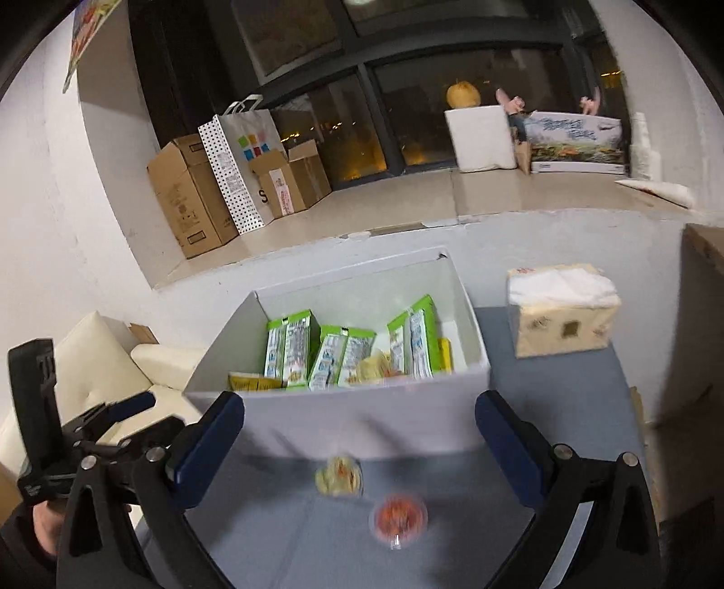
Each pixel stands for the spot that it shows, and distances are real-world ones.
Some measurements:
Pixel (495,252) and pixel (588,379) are 0.23 m apart.
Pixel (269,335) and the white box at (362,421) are 0.23 m apart.
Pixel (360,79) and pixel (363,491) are 1.00 m apart.
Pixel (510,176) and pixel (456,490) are 0.63 m apart.
